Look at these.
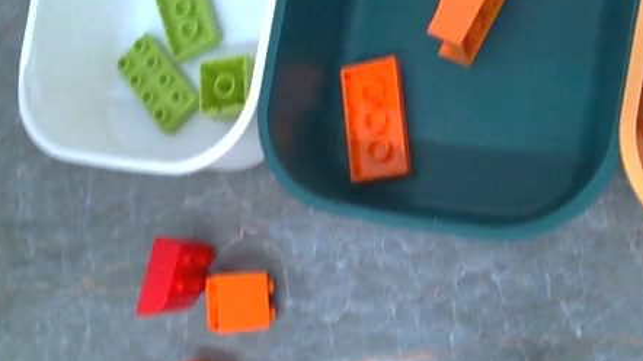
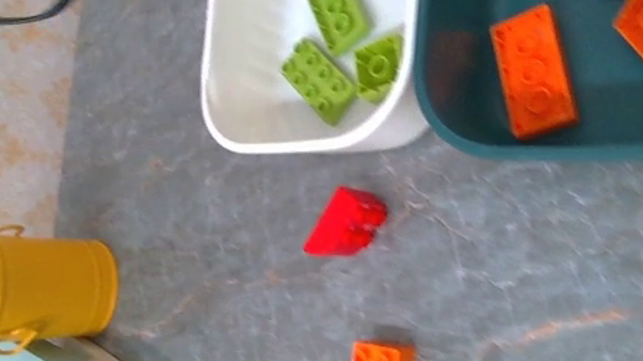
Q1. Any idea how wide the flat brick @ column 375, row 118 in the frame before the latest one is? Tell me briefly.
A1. Roughly 34 millimeters.

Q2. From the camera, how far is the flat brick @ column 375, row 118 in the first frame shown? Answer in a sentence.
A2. The flat brick @ column 375, row 118 in the first frame shown sits about 311 millimeters away.

